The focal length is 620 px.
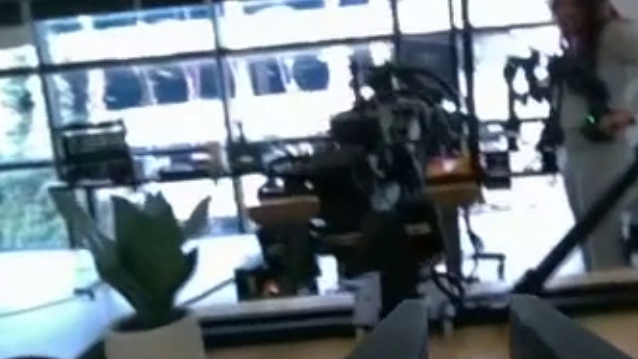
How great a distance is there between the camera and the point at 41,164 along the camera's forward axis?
4291 mm

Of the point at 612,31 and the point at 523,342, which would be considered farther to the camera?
the point at 612,31

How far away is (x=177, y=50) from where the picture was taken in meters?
4.15

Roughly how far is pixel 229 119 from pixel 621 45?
8.241ft

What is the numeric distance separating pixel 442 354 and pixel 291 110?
3.40 m

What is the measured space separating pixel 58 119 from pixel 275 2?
62.15 inches

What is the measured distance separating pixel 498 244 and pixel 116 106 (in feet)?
8.61

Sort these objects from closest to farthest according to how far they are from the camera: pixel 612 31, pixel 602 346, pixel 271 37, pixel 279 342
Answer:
1. pixel 602 346
2. pixel 279 342
3. pixel 612 31
4. pixel 271 37

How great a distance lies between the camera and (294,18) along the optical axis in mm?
4021

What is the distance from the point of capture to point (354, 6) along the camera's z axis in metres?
3.96

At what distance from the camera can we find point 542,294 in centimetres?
78.5

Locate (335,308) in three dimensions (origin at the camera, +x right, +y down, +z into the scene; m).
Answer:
(0.024, 0.173, 0.832)

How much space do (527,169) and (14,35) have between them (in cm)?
331.8

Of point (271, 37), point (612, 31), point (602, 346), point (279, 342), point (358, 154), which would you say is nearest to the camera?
point (602, 346)

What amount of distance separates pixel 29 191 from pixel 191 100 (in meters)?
1.22

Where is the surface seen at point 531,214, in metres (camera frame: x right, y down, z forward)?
(1.098, 0.177, 3.095)

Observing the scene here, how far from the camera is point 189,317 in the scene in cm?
70.7

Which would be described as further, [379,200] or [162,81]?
[162,81]

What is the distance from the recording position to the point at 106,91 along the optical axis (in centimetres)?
420.8

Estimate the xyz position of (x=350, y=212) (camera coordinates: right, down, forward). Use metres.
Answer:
(0.033, 0.033, 0.618)

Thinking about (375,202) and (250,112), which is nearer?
(375,202)

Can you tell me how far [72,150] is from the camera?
4213mm

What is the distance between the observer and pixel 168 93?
13.592 feet
